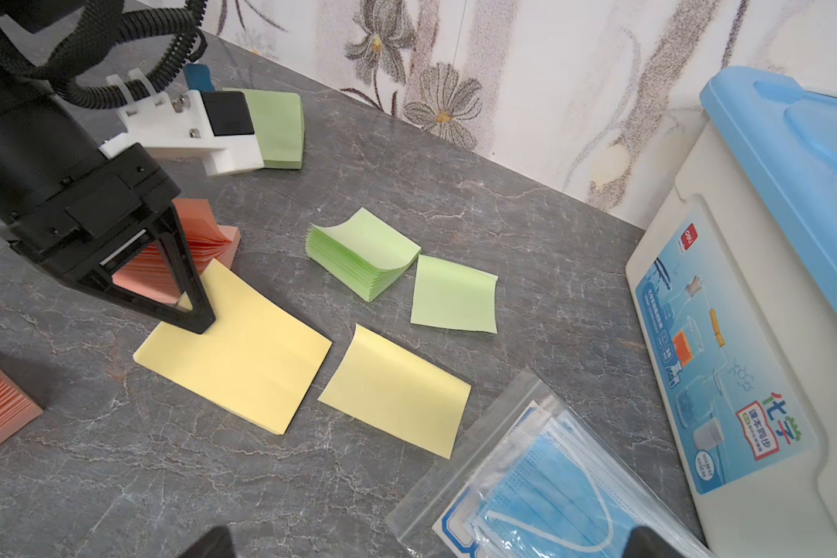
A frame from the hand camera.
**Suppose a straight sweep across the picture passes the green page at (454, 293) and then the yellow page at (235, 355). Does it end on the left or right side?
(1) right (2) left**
2

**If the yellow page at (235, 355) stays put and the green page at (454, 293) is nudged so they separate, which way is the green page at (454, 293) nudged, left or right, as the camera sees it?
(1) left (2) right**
2

